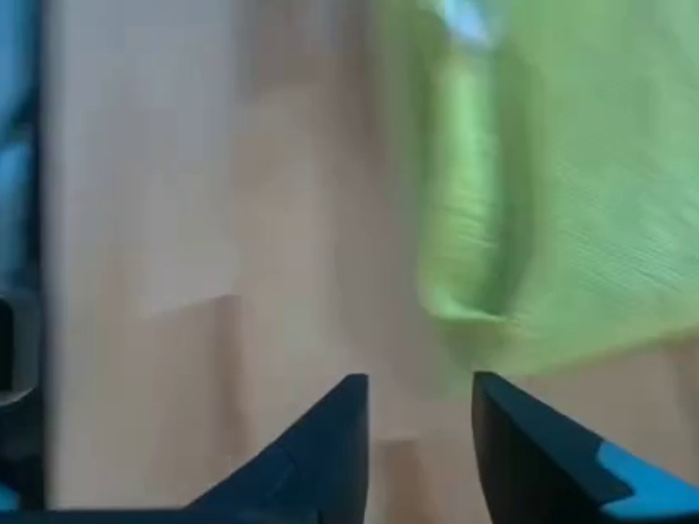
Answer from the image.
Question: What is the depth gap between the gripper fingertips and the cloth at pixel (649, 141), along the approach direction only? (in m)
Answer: 0.054

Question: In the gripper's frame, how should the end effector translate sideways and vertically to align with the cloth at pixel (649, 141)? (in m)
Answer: 0.064 right, 0.046 up

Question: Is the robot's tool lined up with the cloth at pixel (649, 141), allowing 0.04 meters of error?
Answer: No.

